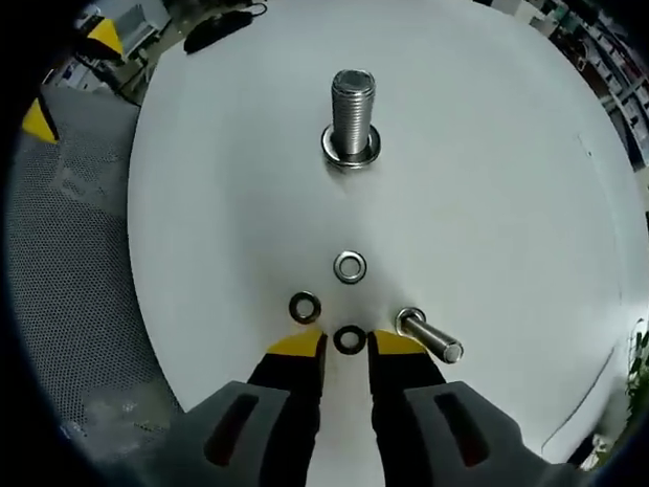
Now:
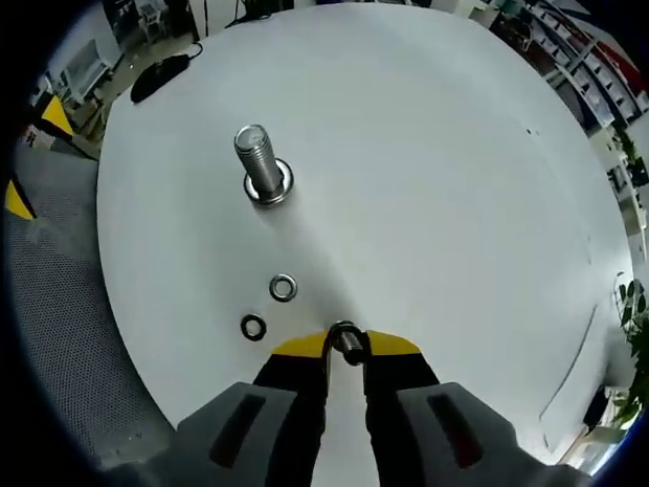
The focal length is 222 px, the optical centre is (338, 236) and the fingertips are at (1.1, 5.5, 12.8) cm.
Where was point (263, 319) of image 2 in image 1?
[319, 300]
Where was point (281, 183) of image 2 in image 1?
[367, 147]
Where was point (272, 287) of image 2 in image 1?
[337, 265]
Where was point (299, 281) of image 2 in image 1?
[369, 263]
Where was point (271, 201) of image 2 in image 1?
[350, 165]
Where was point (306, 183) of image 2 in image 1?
[388, 157]
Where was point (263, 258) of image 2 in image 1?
[330, 229]
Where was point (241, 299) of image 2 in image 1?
[293, 275]
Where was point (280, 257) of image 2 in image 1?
[349, 232]
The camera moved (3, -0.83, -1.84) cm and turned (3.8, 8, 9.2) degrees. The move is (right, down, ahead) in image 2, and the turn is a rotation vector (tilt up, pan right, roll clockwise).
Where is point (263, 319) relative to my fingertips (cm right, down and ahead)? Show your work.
In image 1: (319, 300)
Lens distortion: too large to triangulate
Estimated depth ≈ 13.9 cm
Right of the camera ≈ -5.1 cm
Down from the camera ≈ 5.7 cm
From the fingertips = (right, down, depth) - fingertips = (-5.1, 5.7, 13.9) - (1.1, 5.5, 12.8) = (-6.2, 0.2, 1.1) cm
Between the fingers? no
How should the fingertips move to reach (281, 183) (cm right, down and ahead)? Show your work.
In image 1: (367, 147)
Lens distortion: too large to triangulate
Estimated depth ≈ 14.6 cm
Right of the camera ≈ -3.9 cm
Down from the camera ≈ -3.6 cm
From the fingertips = (right, down, depth) - fingertips = (-3.9, -3.6, 14.6) - (1.1, 5.5, 12.8) = (-5.0, -9.1, 1.8) cm
Between the fingers? no
